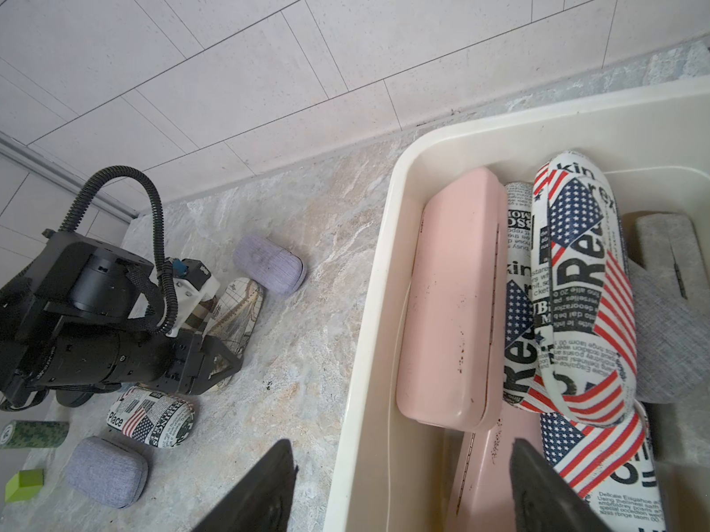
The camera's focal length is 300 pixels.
Tell me the sideways distance I'd have to cover to line up with the grey case near (675, 322).
=> right by 15.7 cm
Looking at the image, how far left or right of the fingertips is the storage box near (367, 322)?
=> left by 2.1 cm
Measured only along the gripper's pointing direction, how far away from the fingertips is the grey case near (675, 322)?
=> around 8.0 cm
Forward distance along the gripper's pointing direction, fingertips to the storage box near (367, 322)?
=> around 9.9 cm
